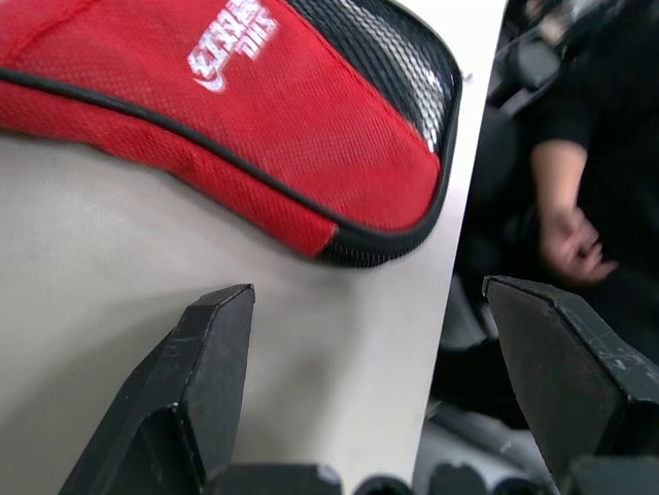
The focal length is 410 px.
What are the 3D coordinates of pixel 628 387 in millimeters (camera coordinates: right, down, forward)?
(45, 21, 60)

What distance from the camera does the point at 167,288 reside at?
0.324ft

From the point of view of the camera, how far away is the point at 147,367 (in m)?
0.067

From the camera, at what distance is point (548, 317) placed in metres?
0.078

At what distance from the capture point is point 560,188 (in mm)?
705

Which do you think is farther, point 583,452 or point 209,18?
point 209,18

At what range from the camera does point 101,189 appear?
9.6 cm

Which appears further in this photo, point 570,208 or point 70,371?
point 570,208

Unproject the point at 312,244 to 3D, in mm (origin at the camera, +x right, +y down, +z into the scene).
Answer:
(-5, -1, 110)

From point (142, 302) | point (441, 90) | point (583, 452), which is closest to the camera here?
point (583, 452)

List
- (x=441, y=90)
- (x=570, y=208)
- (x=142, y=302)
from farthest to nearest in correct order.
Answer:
1. (x=570, y=208)
2. (x=441, y=90)
3. (x=142, y=302)

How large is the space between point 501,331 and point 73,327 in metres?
0.099

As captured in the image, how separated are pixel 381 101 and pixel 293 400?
0.315 feet

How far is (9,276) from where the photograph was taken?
0.271 feet

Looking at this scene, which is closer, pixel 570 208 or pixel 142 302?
pixel 142 302

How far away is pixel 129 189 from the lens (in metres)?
0.100

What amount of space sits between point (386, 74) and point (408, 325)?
88 mm

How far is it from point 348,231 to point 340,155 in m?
0.024

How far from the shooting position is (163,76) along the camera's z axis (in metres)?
0.095

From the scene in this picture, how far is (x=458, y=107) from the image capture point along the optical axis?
6.36 inches

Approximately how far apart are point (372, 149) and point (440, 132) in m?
0.038

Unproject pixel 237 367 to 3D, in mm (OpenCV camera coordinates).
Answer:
(-20, 25, 86)
